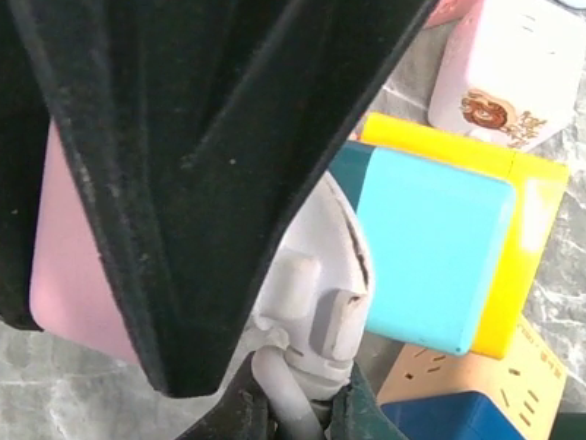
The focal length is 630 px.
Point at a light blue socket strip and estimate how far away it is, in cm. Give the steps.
Location: (433, 206)
Endpoints: (398, 340), (447, 165)
Apparent span = sqrt((447 - 398)^2 + (340 - 165)^2) = 182 px
Real span: about 3.9 cm
Distance from the camera = focal length * real span / apparent span = 630 * 3.9 / 182 = 13.5 cm
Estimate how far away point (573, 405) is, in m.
0.340
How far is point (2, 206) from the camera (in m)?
0.094
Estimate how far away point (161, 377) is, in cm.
8.8
